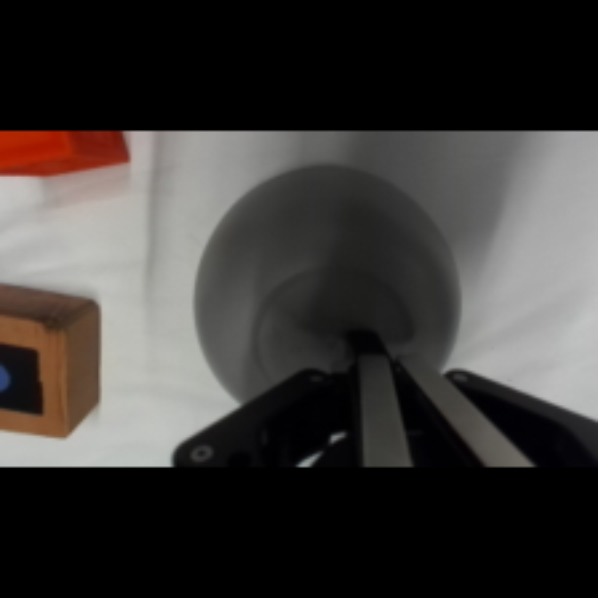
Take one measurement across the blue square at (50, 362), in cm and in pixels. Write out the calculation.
Real span ≈ 9.6 cm
Endpoints: (50, 292), (50, 436)
Span in pixels = 436 - 292 = 144 px
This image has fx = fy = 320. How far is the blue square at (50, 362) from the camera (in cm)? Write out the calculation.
Distance = focal length * real span / span in pixels = 320 * 9.6 / 144 = 21.3 cm
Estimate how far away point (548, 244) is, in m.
0.212
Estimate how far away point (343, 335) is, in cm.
14.4
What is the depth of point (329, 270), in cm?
14.2
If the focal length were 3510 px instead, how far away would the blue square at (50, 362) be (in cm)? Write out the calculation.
Distance = focal length * real span / span in pixels = 3510 * 9.6 / 144 = 234.0 cm
